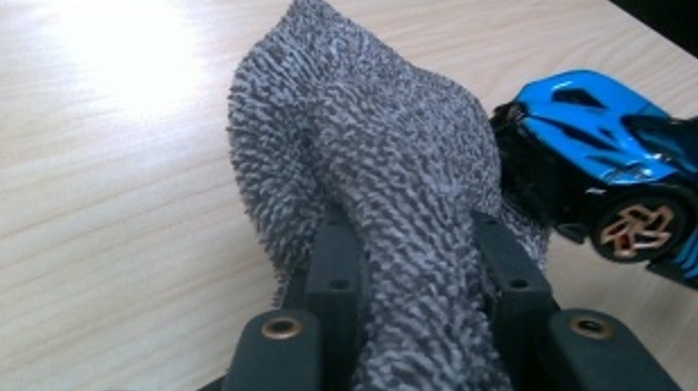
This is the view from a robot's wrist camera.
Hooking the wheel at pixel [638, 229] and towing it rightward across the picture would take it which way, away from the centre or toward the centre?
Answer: away from the centre
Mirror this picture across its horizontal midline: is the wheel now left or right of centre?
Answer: right
